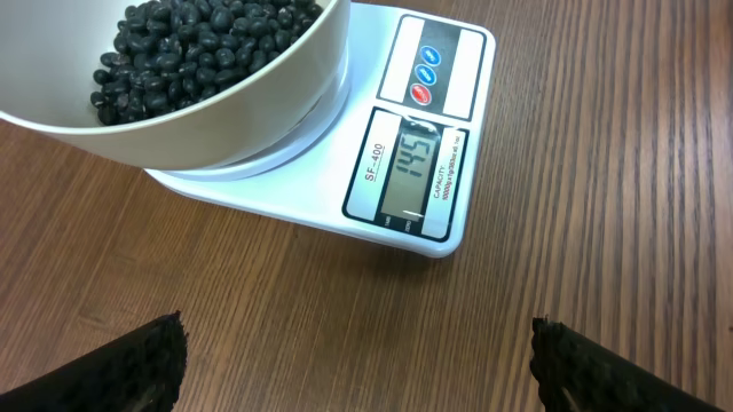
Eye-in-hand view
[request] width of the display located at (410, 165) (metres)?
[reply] 0.020
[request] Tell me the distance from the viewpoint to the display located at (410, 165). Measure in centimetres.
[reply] 20.1
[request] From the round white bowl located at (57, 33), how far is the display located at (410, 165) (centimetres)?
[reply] 19.6
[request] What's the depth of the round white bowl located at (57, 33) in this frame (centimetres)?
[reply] 19.1
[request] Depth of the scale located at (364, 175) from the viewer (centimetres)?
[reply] 19.8
